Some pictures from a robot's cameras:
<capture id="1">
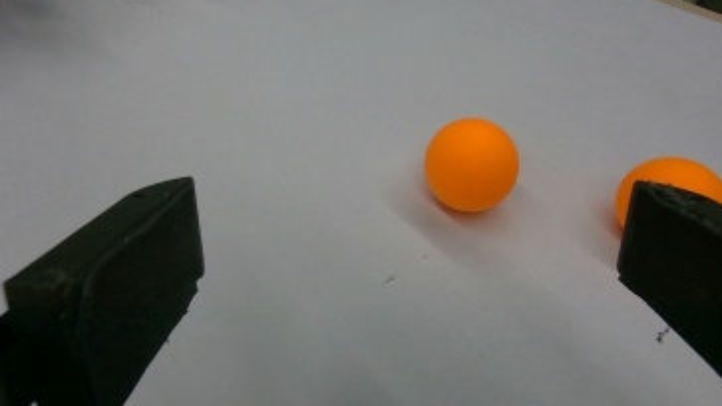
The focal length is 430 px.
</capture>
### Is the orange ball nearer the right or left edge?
right

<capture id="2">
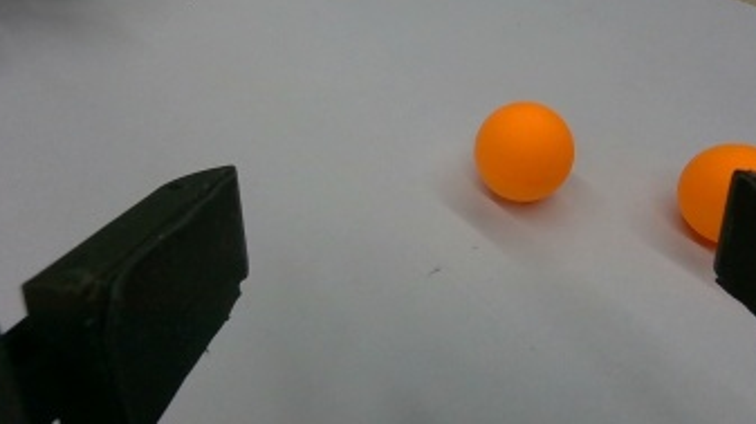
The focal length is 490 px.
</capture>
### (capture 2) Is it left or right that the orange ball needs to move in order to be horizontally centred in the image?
left

